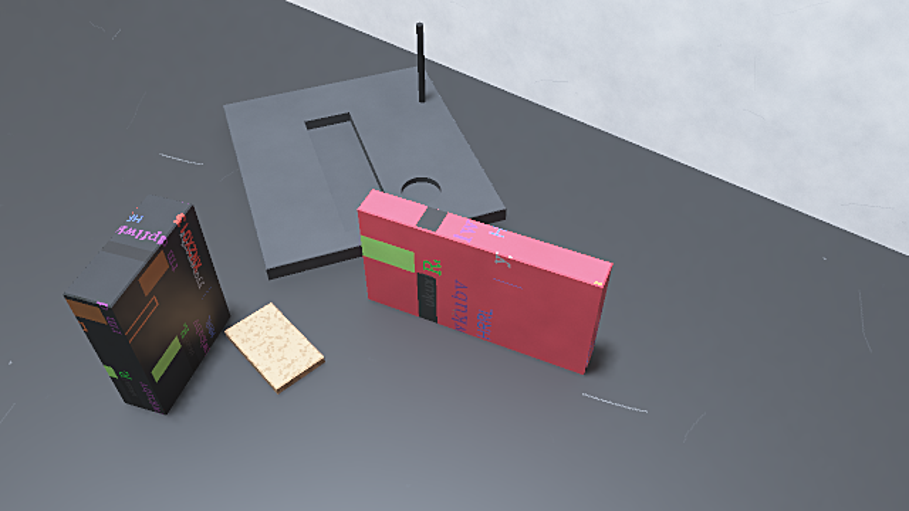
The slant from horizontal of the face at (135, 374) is 90°.
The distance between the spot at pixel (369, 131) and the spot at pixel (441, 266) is 19.2 centimeters.
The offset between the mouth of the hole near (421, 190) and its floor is 0.5 centimeters.
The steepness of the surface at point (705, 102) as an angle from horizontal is 90°.
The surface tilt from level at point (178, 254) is 90°.
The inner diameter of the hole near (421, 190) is 2.8 centimeters.
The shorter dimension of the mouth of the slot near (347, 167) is 3.6 centimeters.
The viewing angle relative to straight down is 43°.
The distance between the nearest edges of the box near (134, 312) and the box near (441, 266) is 8.6 centimeters.
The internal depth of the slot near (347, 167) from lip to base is 0.9 centimeters.
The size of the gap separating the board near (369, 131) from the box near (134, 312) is 3.6 centimeters.
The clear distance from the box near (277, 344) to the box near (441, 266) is 4.9 centimeters.
